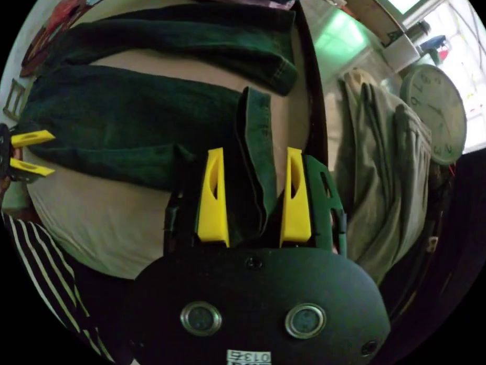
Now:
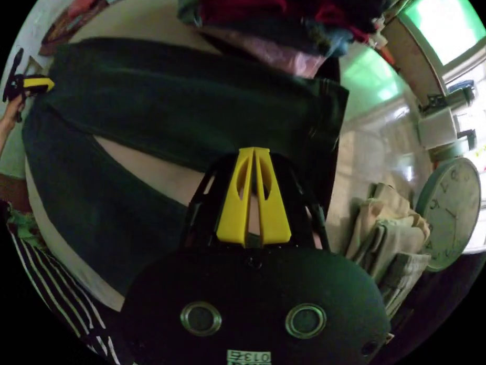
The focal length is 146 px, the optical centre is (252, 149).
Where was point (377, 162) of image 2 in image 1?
[347, 59]
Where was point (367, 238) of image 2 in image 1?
[359, 96]
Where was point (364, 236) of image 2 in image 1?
[357, 95]
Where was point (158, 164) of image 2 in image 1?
[183, 67]
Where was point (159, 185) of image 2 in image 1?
[185, 80]
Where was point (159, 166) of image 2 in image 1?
[183, 68]
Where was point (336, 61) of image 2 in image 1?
[299, 6]
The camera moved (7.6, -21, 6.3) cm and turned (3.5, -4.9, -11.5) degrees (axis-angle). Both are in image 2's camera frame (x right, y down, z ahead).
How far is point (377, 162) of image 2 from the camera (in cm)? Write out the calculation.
In image 1: (347, 59)
Lens distortion: too large to triangulate
Depth by eye ≈ 25.6 cm
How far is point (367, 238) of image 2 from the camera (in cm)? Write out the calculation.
In image 1: (359, 96)
Lens distortion: too large to triangulate
Depth by eye ≈ 18.6 cm
